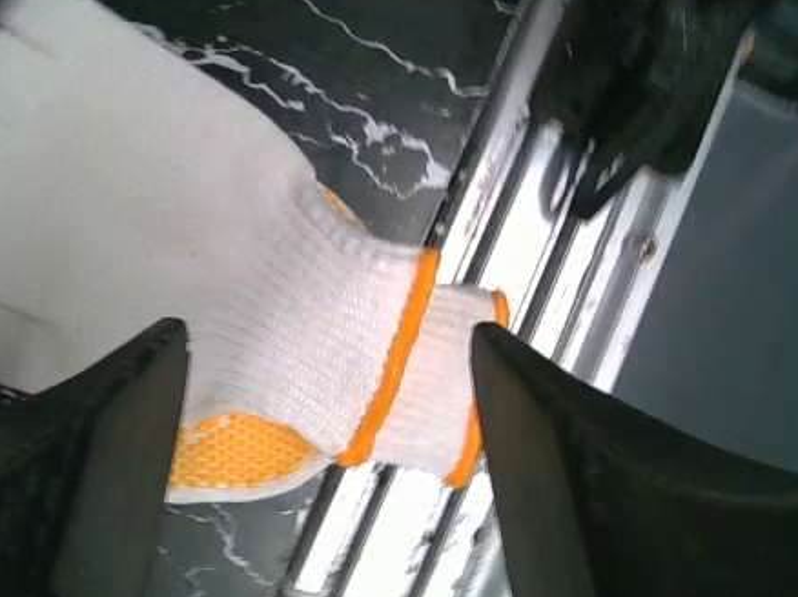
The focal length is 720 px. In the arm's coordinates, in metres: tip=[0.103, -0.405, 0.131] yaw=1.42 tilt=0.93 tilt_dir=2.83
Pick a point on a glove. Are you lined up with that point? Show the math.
Glove: pixel (68, 186)
Going straight down, the gripper lands at: (273, 312)
Gap right in the picture ≈ -0.070 m
Gap up in the picture ≈ 0.044 m
Picture right, in the arm's axes = (cos(yaw), sin(yaw)) = (cos(1.42), sin(1.42)) = (0.150, 0.989)
Picture up, in the arm's axes = (-sin(yaw), cos(yaw)) = (-0.989, 0.150)
Move = gap right × picture right + gap up × picture up = -0.070 × (0.150, 0.989) + 0.044 × (-0.989, 0.150) = (-0.054, -0.063) m
New position = tip + move = (0.103, -0.405) + (-0.054, -0.063) = (0.049, -0.468) m
Distance to move = √((-0.054)² + (-0.063)²) = 0.083 m
Lined up (within 0.02 m)? 0.083 ≥ 0.02, so no
